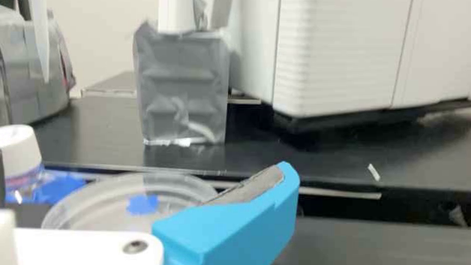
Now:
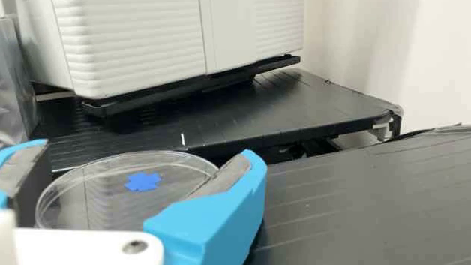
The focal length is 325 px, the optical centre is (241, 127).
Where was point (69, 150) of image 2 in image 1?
[262, 157]
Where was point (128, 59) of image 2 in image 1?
[332, 84]
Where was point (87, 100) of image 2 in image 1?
[284, 115]
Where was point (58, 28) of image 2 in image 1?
[276, 46]
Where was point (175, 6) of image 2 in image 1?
[385, 38]
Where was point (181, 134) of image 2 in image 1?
[370, 166]
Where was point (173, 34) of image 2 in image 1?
[375, 64]
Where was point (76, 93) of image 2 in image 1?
[274, 107]
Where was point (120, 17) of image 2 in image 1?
[337, 44]
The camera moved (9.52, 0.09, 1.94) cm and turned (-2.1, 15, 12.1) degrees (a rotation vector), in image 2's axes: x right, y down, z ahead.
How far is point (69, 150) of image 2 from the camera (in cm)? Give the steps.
Match in image 1: (262, 157)
Lens distortion: small
Corrected for the turn = (262, 157) rotated by (2.1, -15, -12.1) degrees = (181, 149)
Parallax in x = 181 - 69 = 112 px
Pixels from centre = 181 - 241 = -60 px
Depth = (focal length · move right - pixels from centre · move ahead) / parallax = (325 · 9.52 - (-60) · 1.94) / 112 = (3094 - (-116.4)) / 112 = 3210.4 / 112 = 28.7 cm
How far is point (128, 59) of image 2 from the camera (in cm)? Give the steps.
Match in image 1: (332, 84)
Lens distortion: small
Corrected for the turn = (332, 84) rotated by (2.1, -15, -12.1) degrees = (234, 65)
Parallax in x = 234 - 128 = 106 px
Pixels from centre = 234 - 241 = -7 px
Depth = (focal length · move right - pixels from centre · move ahead) / parallax = (325 · 9.52 - (-7) · 1.94) / 106 = (3094 - (-13.58)) / 106 = 3107.58 / 106 = 29.3 cm
